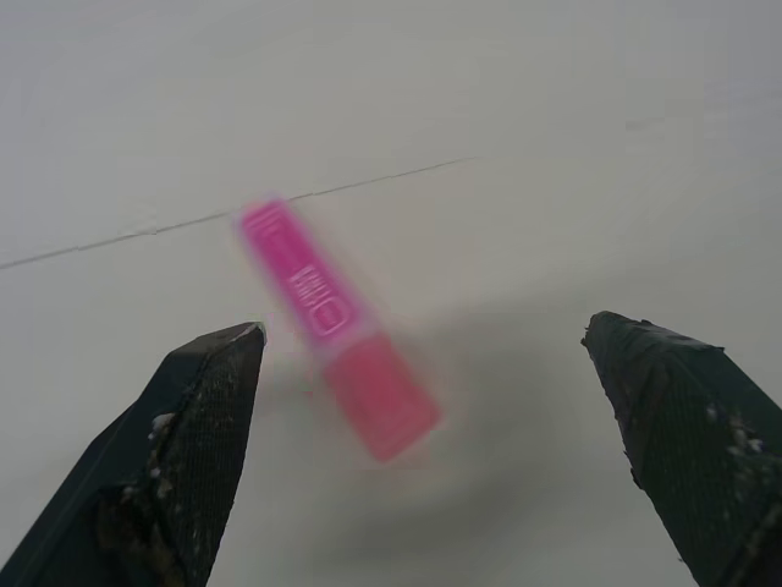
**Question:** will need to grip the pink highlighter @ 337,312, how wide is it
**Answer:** 2 centimeters

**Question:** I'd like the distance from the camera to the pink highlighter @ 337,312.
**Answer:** 17 centimeters

